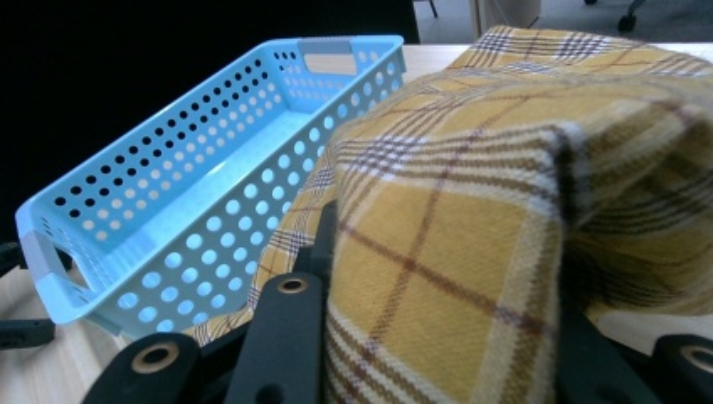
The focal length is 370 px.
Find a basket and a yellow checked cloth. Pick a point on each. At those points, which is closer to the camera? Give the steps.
Basket: pixel (162, 214), depth ≈ 38.2 cm
Yellow checked cloth: pixel (466, 206), depth ≈ 5.9 cm
Comparison: 5.9 < 38.2
Answer: yellow checked cloth
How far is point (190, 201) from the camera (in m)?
0.384
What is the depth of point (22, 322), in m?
0.285
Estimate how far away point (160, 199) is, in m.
0.382
